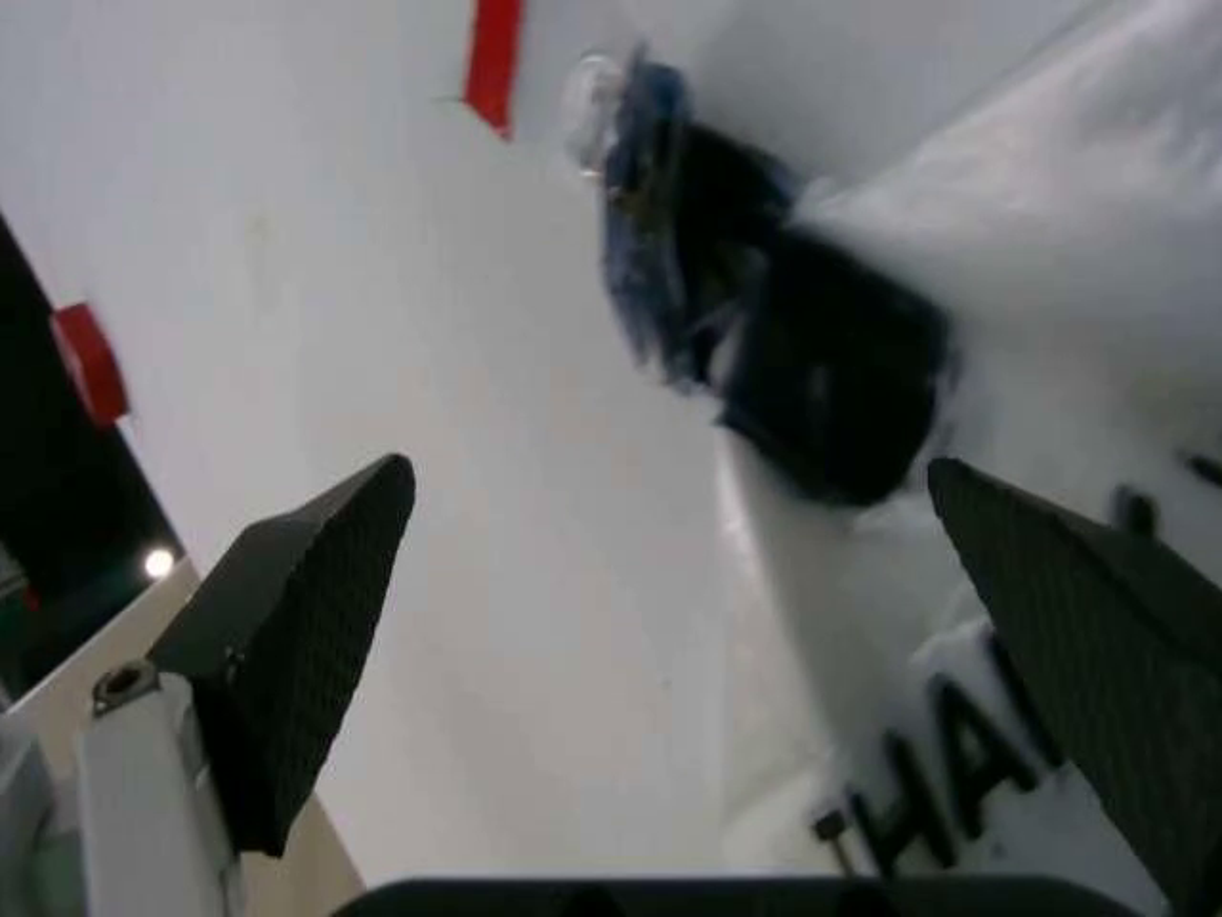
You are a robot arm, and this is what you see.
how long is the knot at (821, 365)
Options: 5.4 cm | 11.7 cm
11.7 cm

